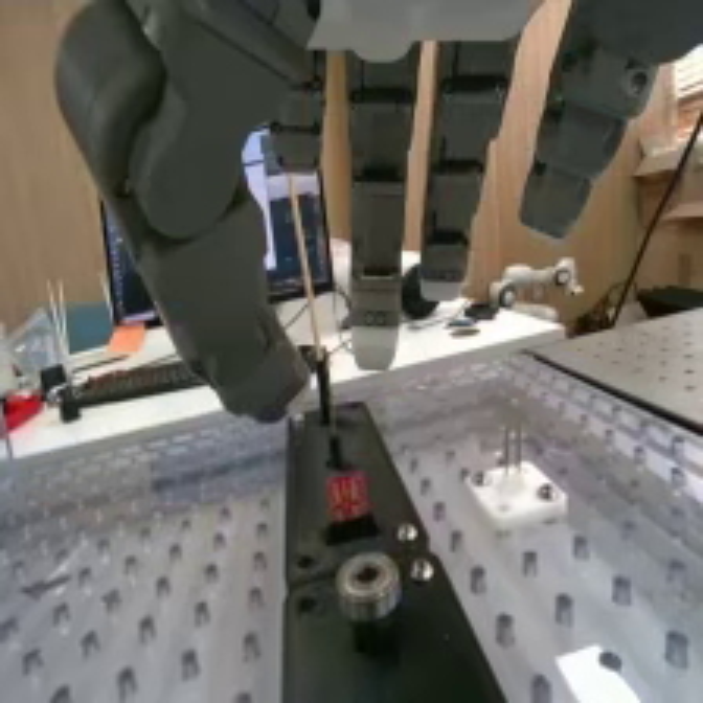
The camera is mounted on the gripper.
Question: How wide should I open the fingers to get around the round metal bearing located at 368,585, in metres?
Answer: 0.023 m

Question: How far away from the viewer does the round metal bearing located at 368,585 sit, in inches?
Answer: 6.1 in

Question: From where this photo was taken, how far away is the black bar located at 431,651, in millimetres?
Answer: 148 mm

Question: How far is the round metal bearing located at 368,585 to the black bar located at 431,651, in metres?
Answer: 0.027 m

